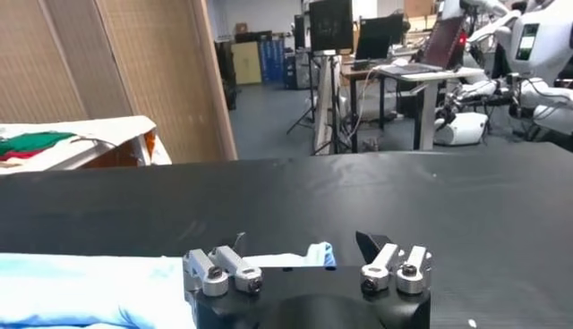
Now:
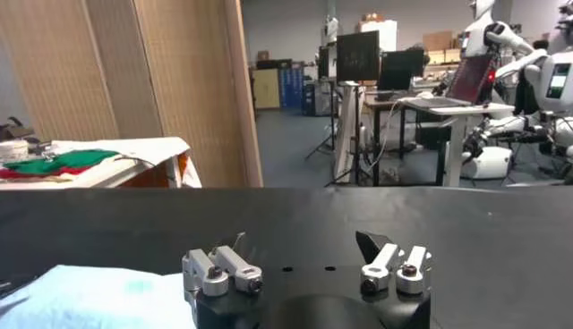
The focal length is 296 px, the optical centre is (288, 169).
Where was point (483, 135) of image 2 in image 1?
[456, 100]
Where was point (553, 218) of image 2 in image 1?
[493, 176]
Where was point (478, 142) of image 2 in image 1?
[451, 108]
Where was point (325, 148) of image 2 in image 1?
[306, 122]
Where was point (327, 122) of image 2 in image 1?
[307, 95]
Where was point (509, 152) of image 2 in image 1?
[485, 117]
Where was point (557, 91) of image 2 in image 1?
[526, 53]
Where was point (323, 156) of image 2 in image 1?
[305, 129]
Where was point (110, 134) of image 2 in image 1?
[76, 115]
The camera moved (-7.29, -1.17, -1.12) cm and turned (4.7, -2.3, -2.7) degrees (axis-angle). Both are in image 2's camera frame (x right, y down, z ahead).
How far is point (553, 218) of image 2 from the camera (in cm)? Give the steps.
In image 1: (493, 176)
Lens distortion: small
With the camera's turn undone = (493, 176) rotated by (-4.7, 2.3, 2.7) degrees = (511, 211)
Disparity in x = 511 − 553 = -42 px
Pixels from centre = 511 − 288 = 223 px
Depth = (focal length × move right − pixels from centre × move ahead) ÷ disparity = (296 × (-7.29) − 223 × (-1.12)) ÷ (-42) = (-2157.84 − (-249.76)) ÷ (-42) = -1908.08 ÷ (-42) = 45.4 cm
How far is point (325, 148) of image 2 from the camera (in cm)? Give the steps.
In image 1: (306, 122)
Lens distortion: small
With the camera's turn undone = (306, 122) rotated by (-4.7, 2.3, 2.7) degrees = (319, 148)
Disparity in x = 319 − 325 = -6 px, too small to triangulate
Depth ≈ 383.9 cm
